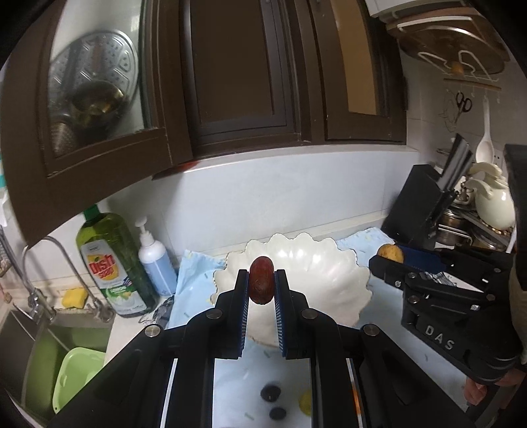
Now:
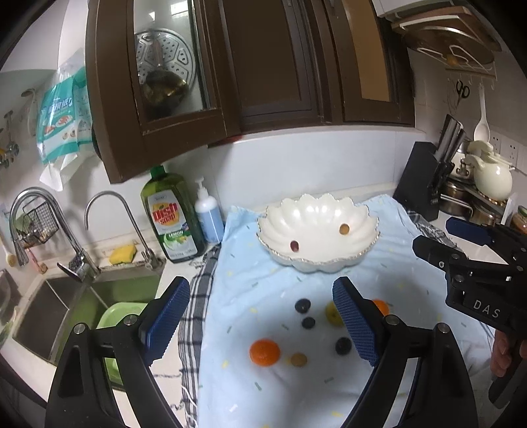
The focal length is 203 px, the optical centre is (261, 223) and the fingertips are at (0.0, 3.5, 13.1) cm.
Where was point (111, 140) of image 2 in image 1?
[9, 188]
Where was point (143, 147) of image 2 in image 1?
[49, 195]
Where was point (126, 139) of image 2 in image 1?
[27, 188]
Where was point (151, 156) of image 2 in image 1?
[62, 205]
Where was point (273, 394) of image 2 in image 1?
out of view
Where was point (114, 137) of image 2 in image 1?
[13, 187]
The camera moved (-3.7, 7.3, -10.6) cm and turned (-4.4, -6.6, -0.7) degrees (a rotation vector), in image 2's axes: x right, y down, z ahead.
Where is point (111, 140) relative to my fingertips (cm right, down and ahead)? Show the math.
Same point in image 1: (9, 188)
Lens distortion: too large to triangulate
Depth by eye ≈ 20.6 cm
Right of the camera ≈ -20.7 cm
Down from the camera ≈ -11.5 cm
Offset = (right, down, depth) - fingertips = (-20.7, -11.5, 20.6) - (0.0, 3.5, 13.1) = (-20.7, -15.0, 7.5) cm
Between the fingers? no
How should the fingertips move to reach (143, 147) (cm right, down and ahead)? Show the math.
Same point in image 1: (49, 195)
Lens distortion: too large to triangulate
Depth by eye ≈ 25.9 cm
Right of the camera ≈ -18.1 cm
Down from the camera ≈ -11.8 cm
Offset = (right, down, depth) - fingertips = (-18.1, -11.8, 25.9) - (0.0, 3.5, 13.1) = (-18.1, -15.3, 12.8) cm
Between the fingers? no
